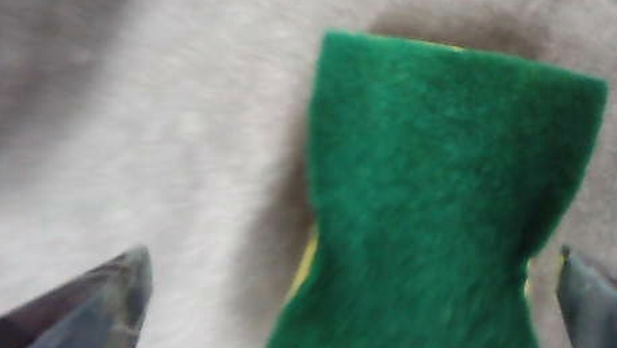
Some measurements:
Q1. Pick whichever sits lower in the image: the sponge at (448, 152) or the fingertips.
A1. the fingertips

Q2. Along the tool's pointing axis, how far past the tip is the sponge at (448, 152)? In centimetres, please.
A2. 0.8 centimetres

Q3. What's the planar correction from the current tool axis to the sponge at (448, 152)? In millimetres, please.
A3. right: 20 millimetres, up: 23 millimetres

